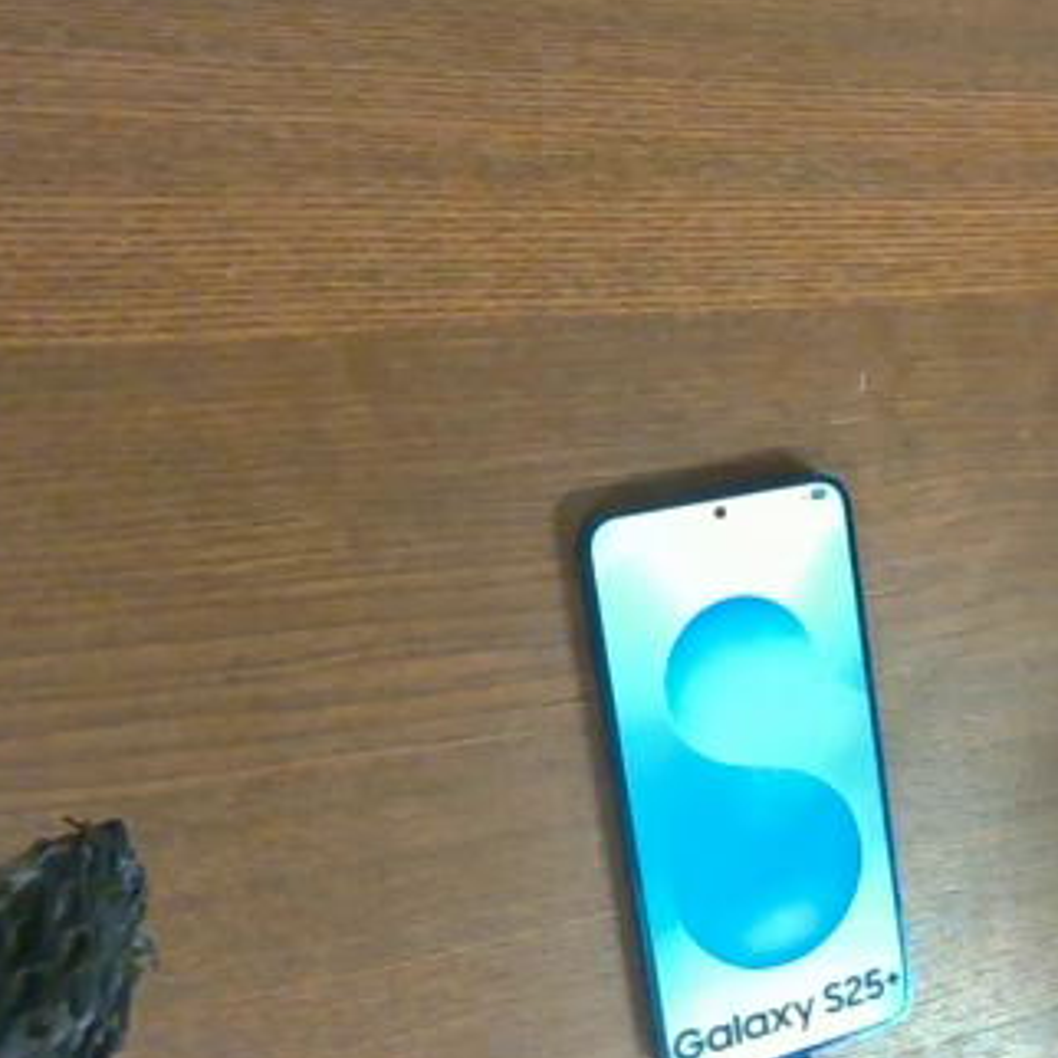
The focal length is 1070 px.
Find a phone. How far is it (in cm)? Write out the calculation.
Location: (724, 573)
Opposite edges: (622, 802), (882, 761)
Apparent size = √((882 - 622)² + (802 - 761)²) = 263 px
Real size ≈ 7.5 cm
Depth = focal length · real size / apparent size = 1070 · 7.5 / 263 = 30.5 cm
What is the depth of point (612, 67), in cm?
27.9
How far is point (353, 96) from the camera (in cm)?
25.8
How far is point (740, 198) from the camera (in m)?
0.291
